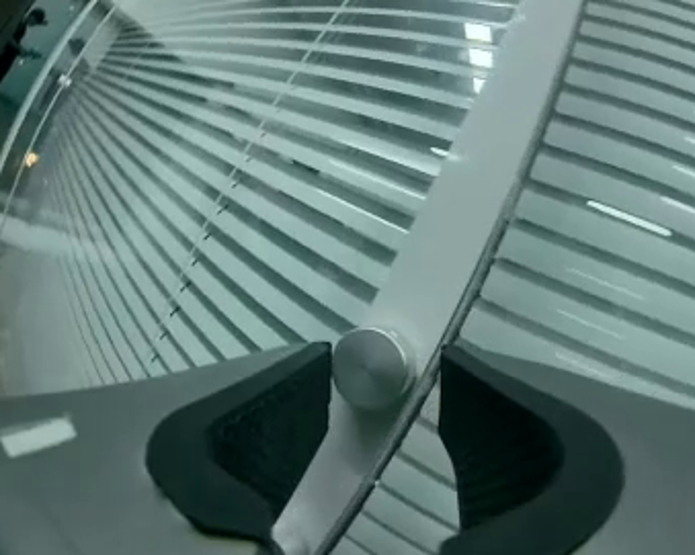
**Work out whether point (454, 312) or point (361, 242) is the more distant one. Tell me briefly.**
Point (361, 242).

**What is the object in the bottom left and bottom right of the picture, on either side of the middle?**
black gripper fingers

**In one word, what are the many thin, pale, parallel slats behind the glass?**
blinds

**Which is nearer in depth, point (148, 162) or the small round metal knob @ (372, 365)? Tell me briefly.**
I'd say the small round metal knob @ (372, 365).

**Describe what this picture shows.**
A gripper with two black fingers is positioned around a round metal knob on a grey frame, with slatted blinds behind glass on both sides.

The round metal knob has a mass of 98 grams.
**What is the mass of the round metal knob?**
98 grams

